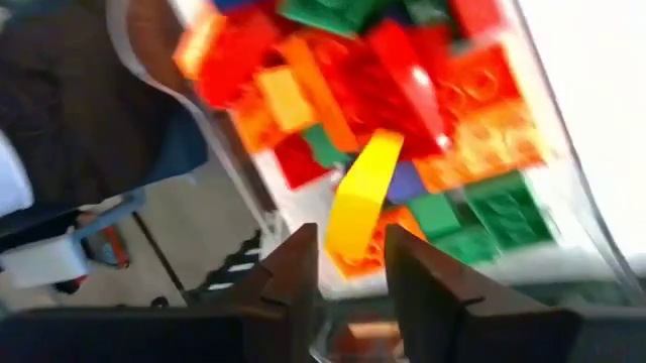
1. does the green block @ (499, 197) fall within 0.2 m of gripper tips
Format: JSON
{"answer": true}
